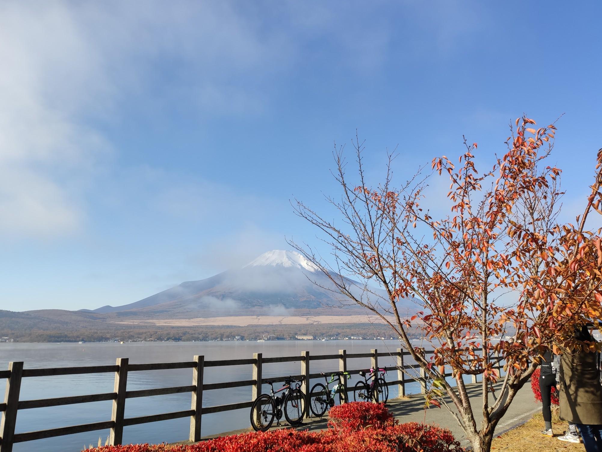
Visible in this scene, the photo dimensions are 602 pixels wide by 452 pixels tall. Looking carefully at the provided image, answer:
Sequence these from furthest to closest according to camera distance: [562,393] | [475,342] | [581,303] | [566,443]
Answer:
[566,443]
[562,393]
[475,342]
[581,303]

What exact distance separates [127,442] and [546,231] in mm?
18343

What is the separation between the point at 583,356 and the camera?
4.99m

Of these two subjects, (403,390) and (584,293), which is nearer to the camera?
(584,293)

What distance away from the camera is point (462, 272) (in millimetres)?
4504

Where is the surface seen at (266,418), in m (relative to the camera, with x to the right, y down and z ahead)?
(-0.71, 4.01, 9.24)

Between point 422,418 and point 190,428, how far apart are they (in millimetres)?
4959

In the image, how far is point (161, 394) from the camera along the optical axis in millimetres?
7577

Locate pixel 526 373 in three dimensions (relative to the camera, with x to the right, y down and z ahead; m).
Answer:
(2.08, 1.36, 4.07)

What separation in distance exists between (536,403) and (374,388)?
14.5ft

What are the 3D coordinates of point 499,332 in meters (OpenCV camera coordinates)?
(1.93, 1.03, 4.30)

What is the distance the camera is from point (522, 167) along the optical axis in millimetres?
4037

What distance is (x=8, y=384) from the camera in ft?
20.3

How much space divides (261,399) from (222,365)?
52.0 inches

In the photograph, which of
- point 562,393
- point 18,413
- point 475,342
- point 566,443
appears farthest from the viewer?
point 18,413

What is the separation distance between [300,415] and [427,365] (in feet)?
21.3

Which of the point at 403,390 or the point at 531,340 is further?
the point at 403,390

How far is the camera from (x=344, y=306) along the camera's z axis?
16.8ft

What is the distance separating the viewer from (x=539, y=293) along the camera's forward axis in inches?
121

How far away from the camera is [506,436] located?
7.85 meters

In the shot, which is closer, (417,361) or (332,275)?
(417,361)

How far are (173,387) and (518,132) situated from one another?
22.1ft

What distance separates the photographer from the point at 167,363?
781 cm
